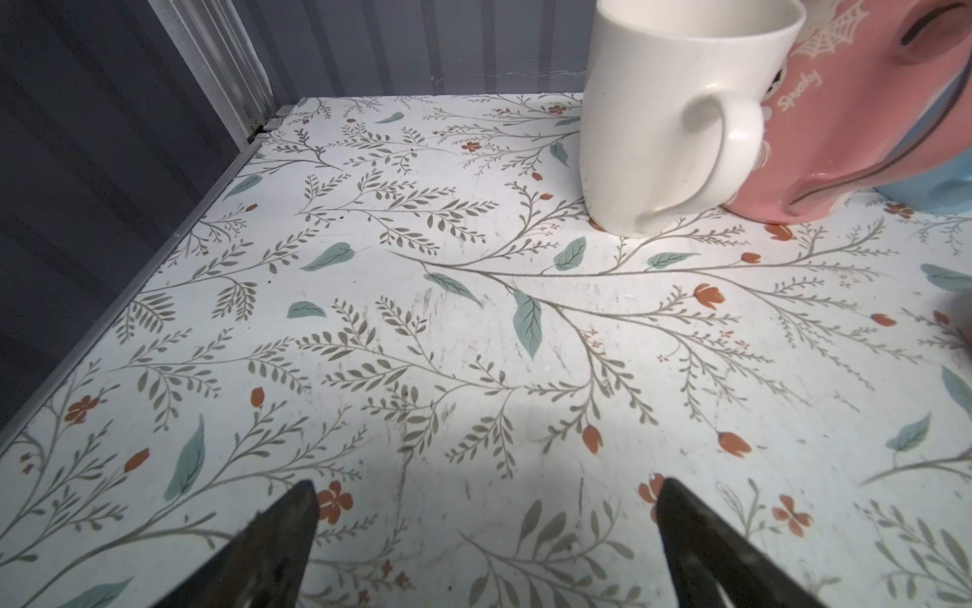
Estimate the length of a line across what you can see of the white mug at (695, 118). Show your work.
Actual size: about 8.0 cm
Edges: (581, 118), (763, 118)
Apparent size = 763 - 581 = 182 px
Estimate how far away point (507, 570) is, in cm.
12.0
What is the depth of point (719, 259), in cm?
20.0
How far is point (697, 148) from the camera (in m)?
0.154
